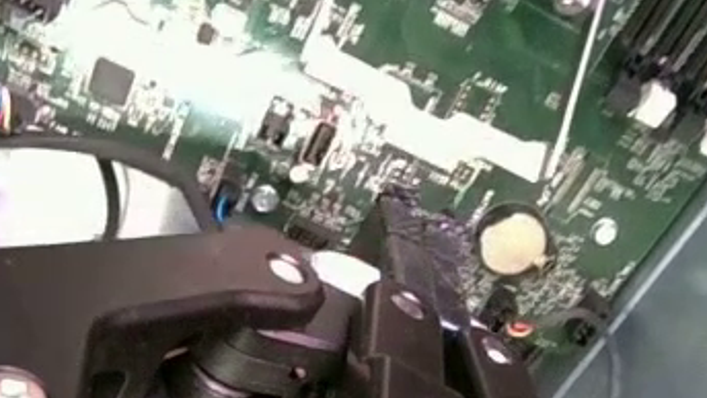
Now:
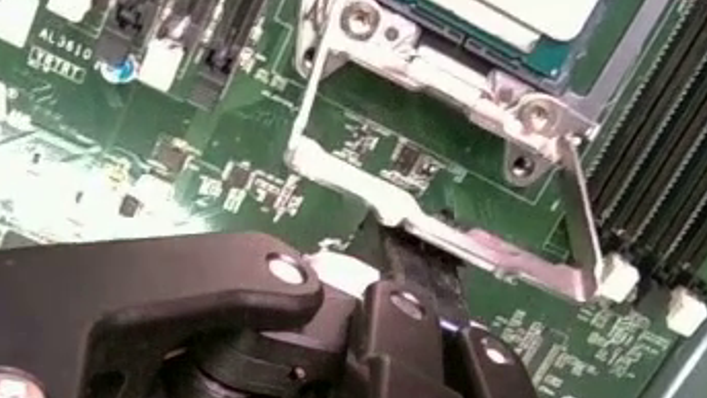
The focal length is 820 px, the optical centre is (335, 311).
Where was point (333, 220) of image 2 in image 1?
[394, 47]
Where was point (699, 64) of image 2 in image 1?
out of view
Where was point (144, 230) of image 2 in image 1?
[220, 56]
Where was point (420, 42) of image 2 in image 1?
out of view
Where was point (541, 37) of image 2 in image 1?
out of view
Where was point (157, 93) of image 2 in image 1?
out of view
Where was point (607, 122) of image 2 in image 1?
out of view
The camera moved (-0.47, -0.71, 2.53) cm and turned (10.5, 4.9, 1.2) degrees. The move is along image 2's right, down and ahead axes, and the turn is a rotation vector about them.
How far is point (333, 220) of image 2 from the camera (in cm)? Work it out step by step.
Same point in image 1: (394, 47)
Lens distortion: small
Corrected for the turn = (394, 47) rotated by (-10.5, -4.9, -1.2) degrees = (319, 205)
Disparity in y = 205 − 220 = -15 px
Pixels from centre = 205 − 311 = -106 px
Depth = (focal length × move down − pixels from centre × move ahead) ÷ disparity = (820 × (-0.71) − (-106) × 2.53) ÷ (-15) = (-582.2 − (-268.18)) ÷ (-15) = -314.02 ÷ (-15) = 20.9 cm
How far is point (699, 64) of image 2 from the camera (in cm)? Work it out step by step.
Same point in image 1: out of view, so can't triangulate
Depth by eye ≈ 19.0 cm
